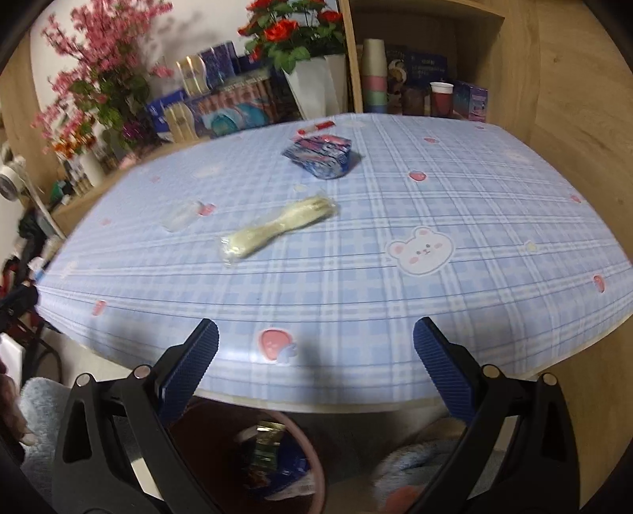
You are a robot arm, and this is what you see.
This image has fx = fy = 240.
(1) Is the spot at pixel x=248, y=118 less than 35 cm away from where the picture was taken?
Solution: No.
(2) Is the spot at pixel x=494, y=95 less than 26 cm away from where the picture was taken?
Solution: No.
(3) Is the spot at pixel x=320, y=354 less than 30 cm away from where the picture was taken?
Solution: Yes.
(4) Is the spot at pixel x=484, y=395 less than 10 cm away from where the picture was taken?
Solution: Yes.
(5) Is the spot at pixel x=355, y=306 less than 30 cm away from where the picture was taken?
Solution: Yes.
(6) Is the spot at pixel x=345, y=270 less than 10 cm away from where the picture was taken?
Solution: No.
